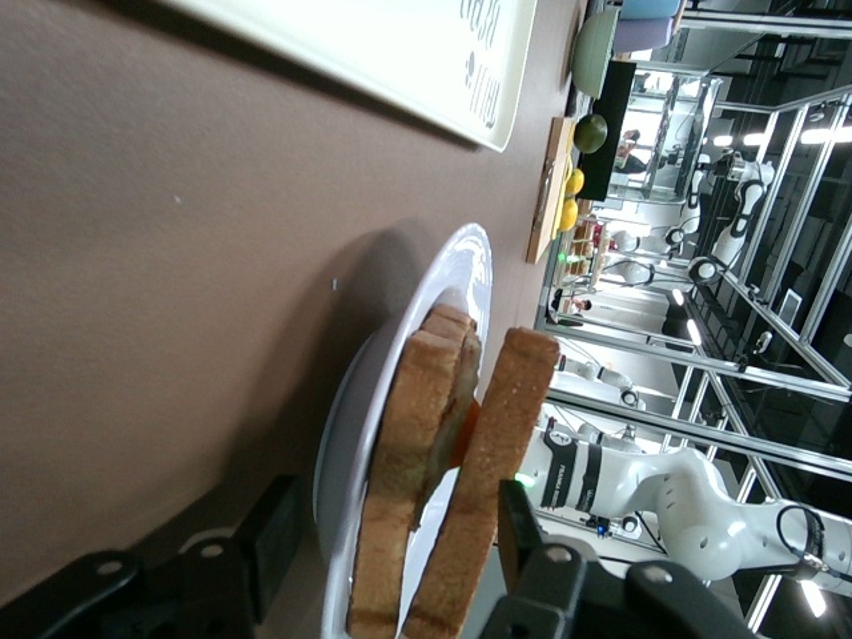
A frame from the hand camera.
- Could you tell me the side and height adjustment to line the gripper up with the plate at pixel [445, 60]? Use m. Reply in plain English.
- Slide 0.017 meters right and 0.180 meters up.
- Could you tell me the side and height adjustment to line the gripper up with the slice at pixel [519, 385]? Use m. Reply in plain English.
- Slide 0.040 meters right and 0.041 meters up.
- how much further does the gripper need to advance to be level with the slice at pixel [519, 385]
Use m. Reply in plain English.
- Approx. 0.013 meters.
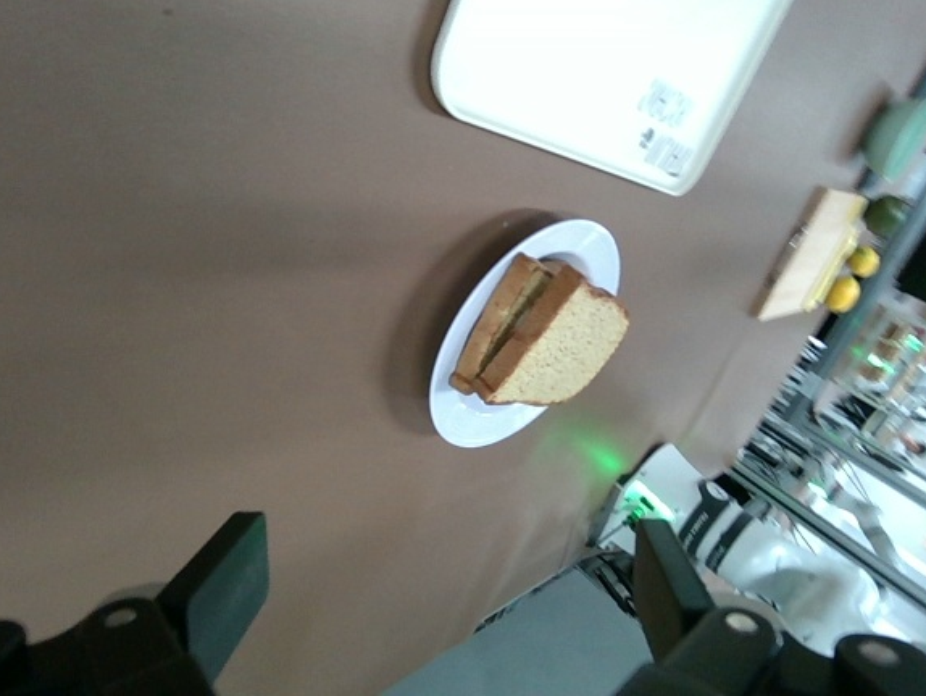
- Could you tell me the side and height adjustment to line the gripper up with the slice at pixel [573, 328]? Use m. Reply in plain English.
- Slide 0.072 meters right and 0.025 meters up.
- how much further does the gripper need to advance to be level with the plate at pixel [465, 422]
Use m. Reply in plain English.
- Approx. 0.354 meters.
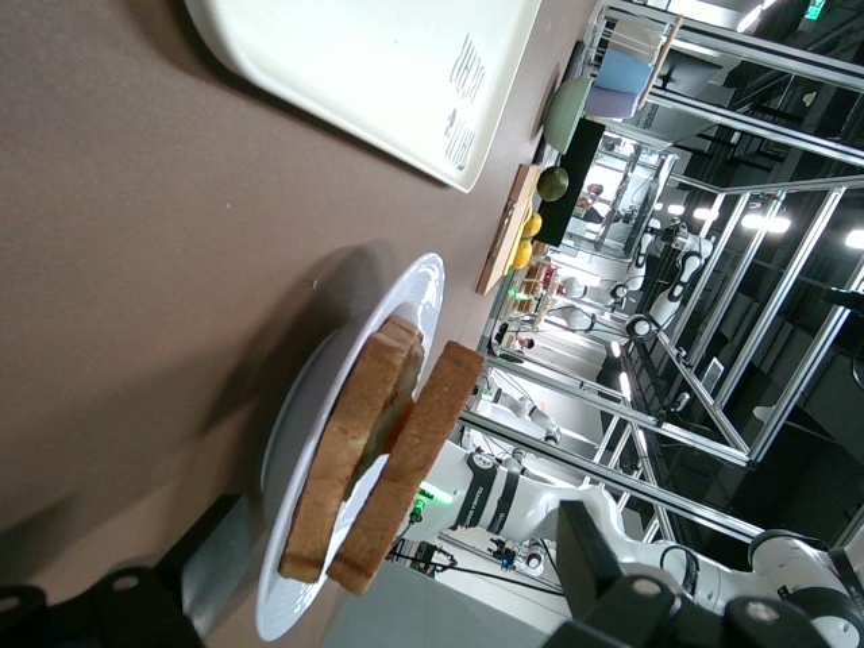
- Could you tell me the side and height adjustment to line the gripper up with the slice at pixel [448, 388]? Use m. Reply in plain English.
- Slide 0.016 meters right and 0.032 meters up.
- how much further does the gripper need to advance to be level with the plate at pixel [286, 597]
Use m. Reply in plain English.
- Approx. 0.092 meters.
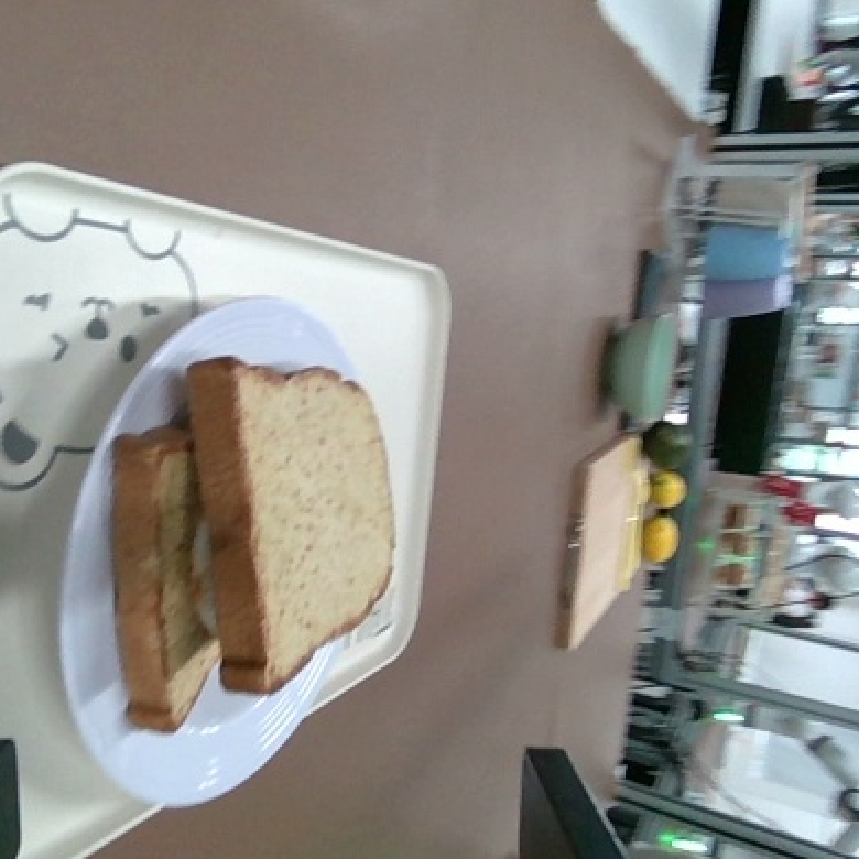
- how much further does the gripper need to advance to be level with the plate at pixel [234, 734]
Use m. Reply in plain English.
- Approx. 0.230 meters.
